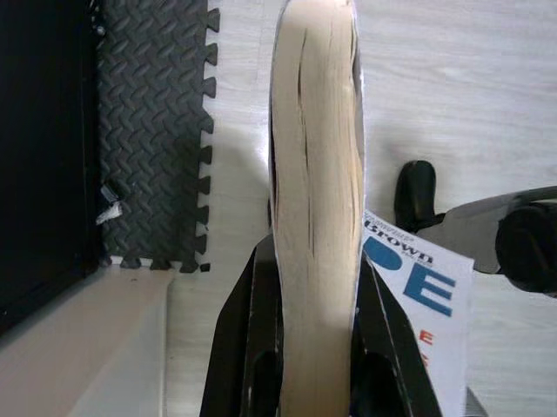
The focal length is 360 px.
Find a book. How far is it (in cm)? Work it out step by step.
Position in the image: (316, 115)
Edges: (271, 209), (362, 207)
Span in pixels = sqrt((362 - 271)**2 + (209 - 207)**2) = 91 px
Real span ~ 1.7 cm
Distance from the camera = focal length * real span / span in pixels = 360 * 1.7 / 91 = 6.7 cm
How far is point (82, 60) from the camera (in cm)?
50.4
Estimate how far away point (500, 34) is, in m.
0.63
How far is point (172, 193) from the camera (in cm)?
61.3
